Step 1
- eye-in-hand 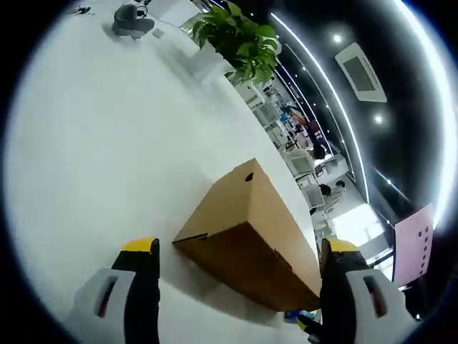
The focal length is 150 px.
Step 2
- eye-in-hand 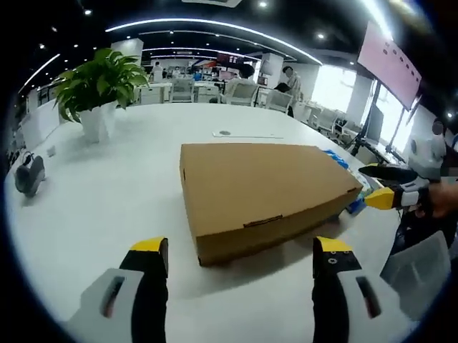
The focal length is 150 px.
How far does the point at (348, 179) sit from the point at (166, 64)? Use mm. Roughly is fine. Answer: About 7092 mm
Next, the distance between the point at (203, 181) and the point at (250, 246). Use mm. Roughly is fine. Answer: About 89 mm
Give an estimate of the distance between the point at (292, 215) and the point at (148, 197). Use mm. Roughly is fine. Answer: About 233 mm
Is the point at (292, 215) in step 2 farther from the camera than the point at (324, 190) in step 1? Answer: No
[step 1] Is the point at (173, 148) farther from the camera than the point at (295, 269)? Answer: Yes
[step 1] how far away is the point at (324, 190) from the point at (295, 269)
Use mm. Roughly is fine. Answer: About 3323 mm
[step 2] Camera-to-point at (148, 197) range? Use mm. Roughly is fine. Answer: About 233 mm
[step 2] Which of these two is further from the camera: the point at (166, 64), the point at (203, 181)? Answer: The point at (166, 64)
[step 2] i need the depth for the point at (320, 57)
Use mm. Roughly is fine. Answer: About 3472 mm
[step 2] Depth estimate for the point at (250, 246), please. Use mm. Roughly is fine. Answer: About 153 mm
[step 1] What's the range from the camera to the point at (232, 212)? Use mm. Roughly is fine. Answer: About 134 mm
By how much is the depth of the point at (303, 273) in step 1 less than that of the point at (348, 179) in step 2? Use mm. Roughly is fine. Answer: 67 mm
